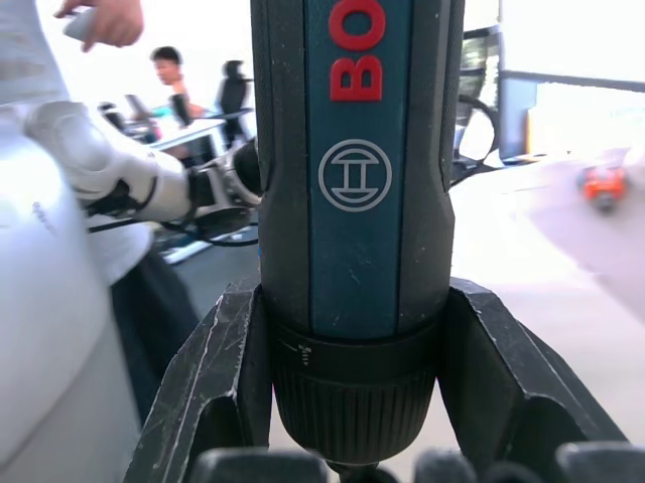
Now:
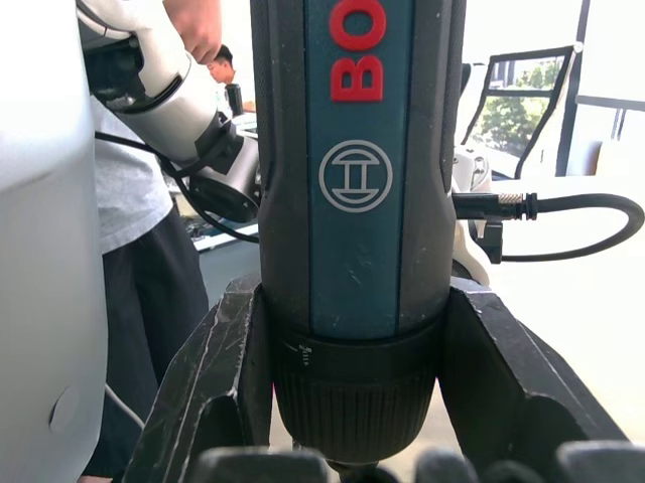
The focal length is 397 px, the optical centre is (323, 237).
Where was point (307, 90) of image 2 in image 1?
on the gripper
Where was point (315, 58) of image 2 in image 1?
on the gripper
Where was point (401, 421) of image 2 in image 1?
on the gripper
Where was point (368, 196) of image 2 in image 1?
moved
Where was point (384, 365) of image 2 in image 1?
on the gripper
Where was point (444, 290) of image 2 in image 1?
on the gripper
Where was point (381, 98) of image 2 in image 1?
moved
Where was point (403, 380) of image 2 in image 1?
on the gripper
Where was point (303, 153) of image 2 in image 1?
on the gripper
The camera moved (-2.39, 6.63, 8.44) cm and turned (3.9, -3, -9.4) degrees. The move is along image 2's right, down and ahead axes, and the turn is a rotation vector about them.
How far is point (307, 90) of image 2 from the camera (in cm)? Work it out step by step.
Same point in image 1: it moves with the camera, so can't triangulate
Depth ≈ 6.2 cm
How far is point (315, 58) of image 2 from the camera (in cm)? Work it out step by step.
Same point in image 1: it moves with the camera, so can't triangulate
Depth ≈ 6.1 cm
